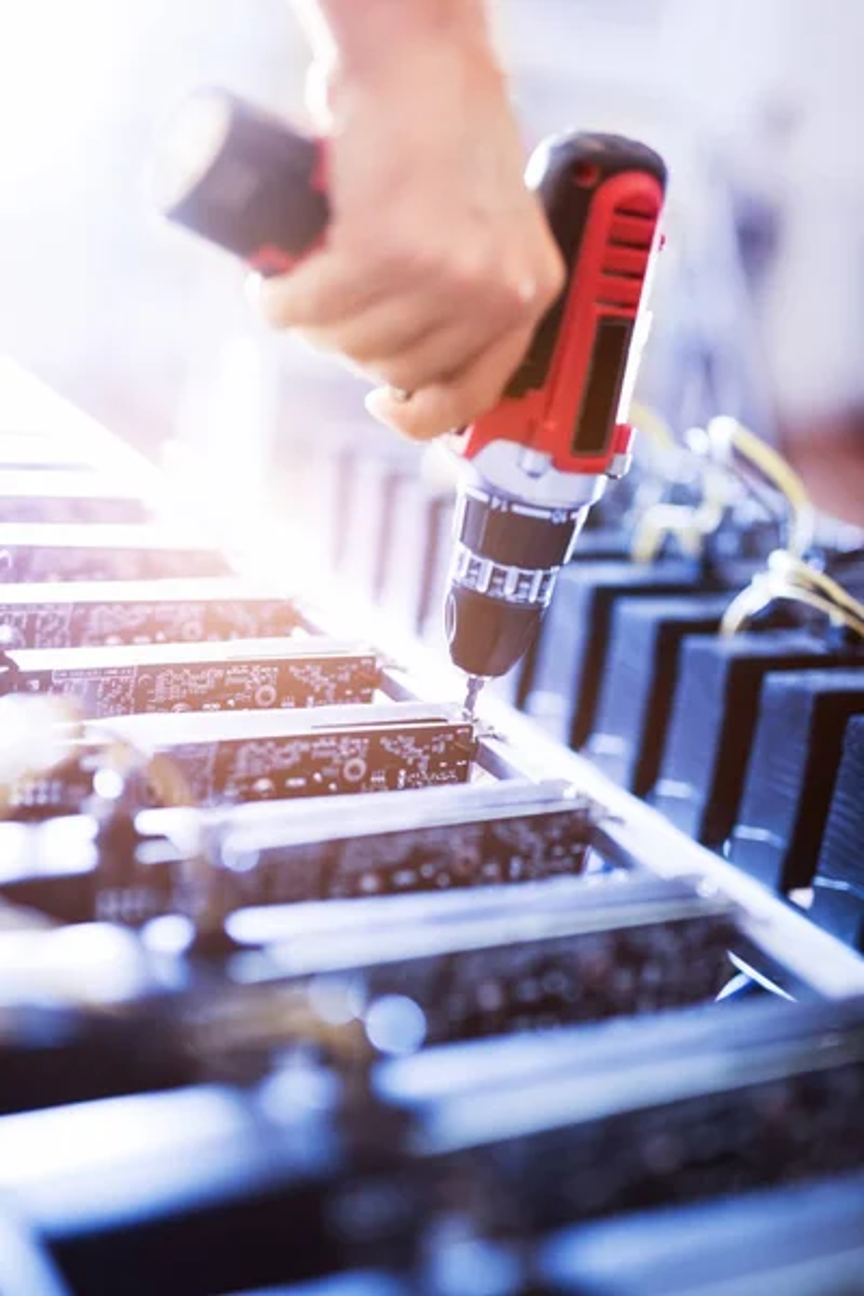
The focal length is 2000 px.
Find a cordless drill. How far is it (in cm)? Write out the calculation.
Pixel: (543, 394)
Opposite edges: (219, 91), (595, 502)
Span in pixels = √((595 - 219)² + (502 - 91)²) = 557 px
Actual span ≈ 20.0 cm
Depth = focal length · actual span / span in pixels = 2000 · 20.0 / 557 = 71.8 cm
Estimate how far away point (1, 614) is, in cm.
83.4
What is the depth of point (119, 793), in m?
0.668
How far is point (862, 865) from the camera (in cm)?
105.0
